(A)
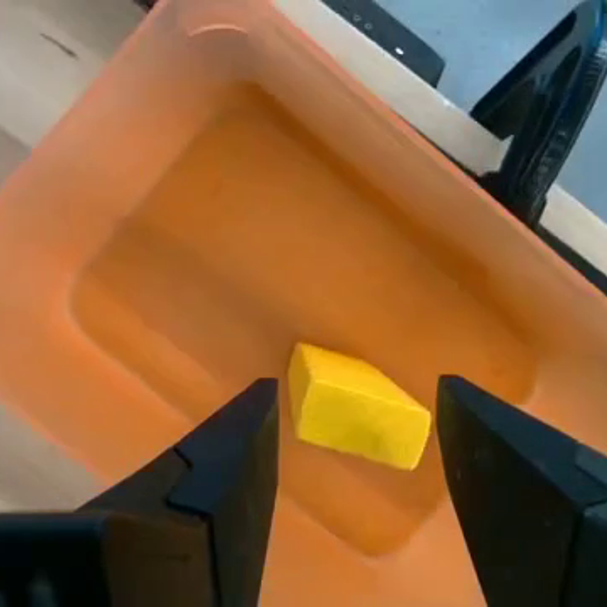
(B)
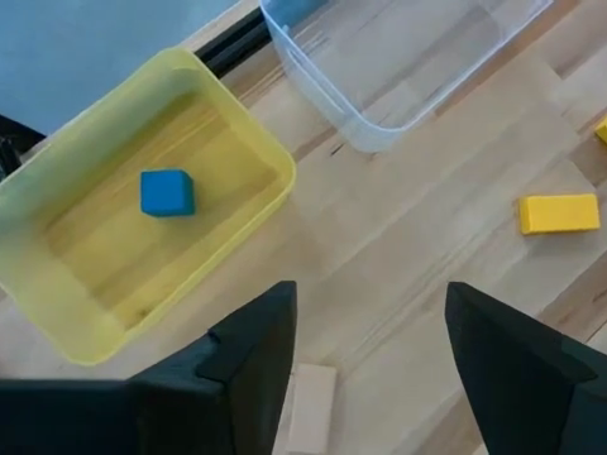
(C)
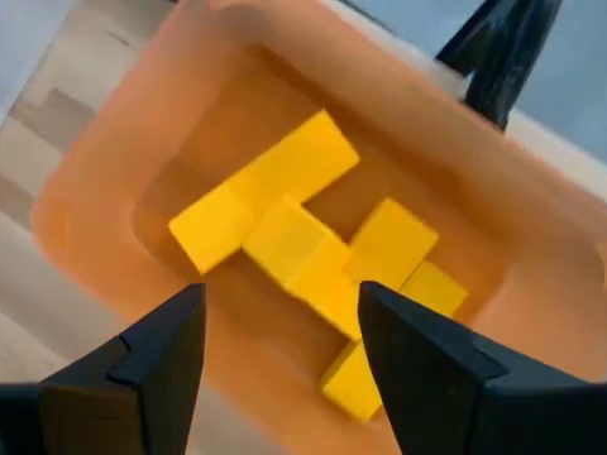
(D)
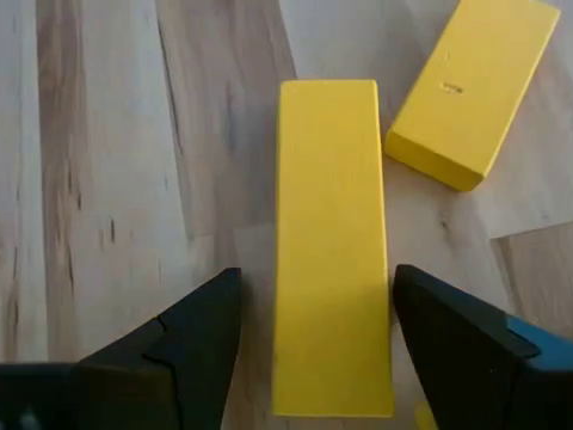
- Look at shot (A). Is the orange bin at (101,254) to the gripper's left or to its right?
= left
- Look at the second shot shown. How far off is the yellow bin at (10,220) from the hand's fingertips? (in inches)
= 11.5
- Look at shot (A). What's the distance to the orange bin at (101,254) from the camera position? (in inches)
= 8.4
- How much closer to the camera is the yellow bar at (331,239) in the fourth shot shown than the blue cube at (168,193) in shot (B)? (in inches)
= 7.5
